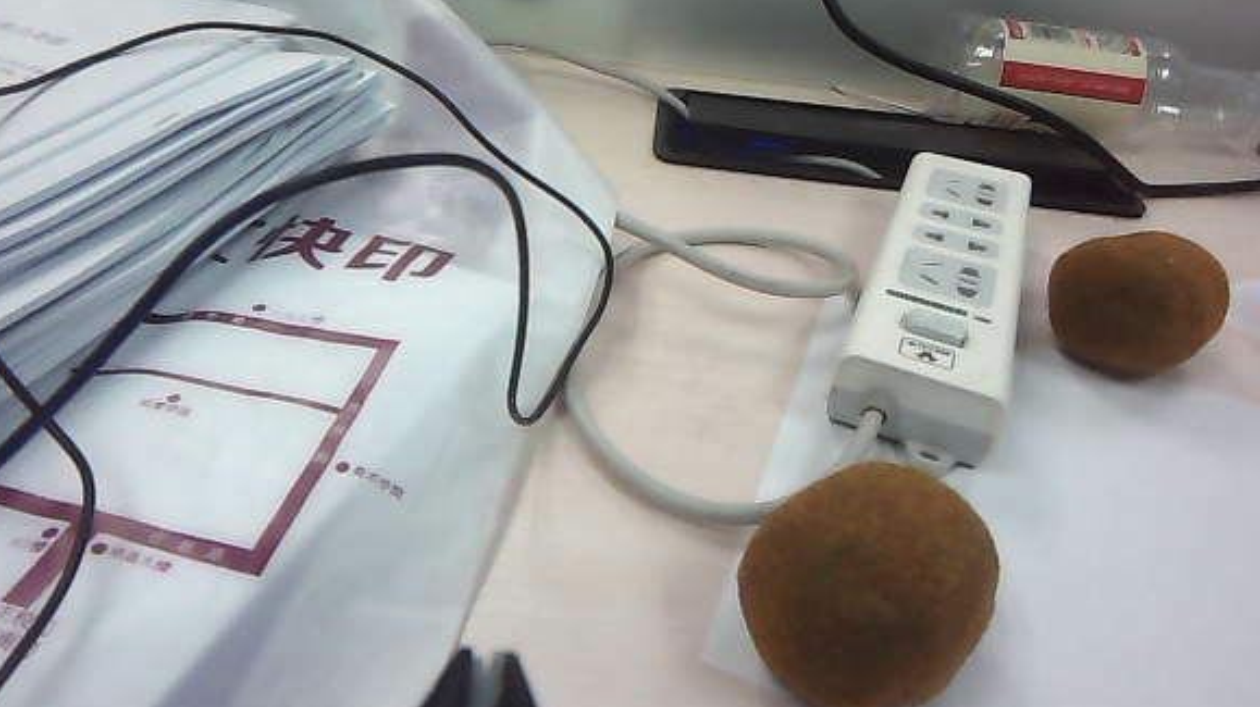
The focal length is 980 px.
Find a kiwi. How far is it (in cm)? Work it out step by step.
Pixel: (871, 575)
Endpoints: (795, 693), (936, 481)
Span in the image = √((936 - 795)² + (693 - 481)²) = 255 px
Physical span ≈ 6.7 cm
Depth = focal length × physical span / span in the image = 980 × 6.7 / 255 = 25.7 cm
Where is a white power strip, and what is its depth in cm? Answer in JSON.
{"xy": [928, 351], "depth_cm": 34.3}
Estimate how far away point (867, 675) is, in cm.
23.9
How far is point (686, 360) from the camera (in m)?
0.389
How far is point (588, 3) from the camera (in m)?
0.653
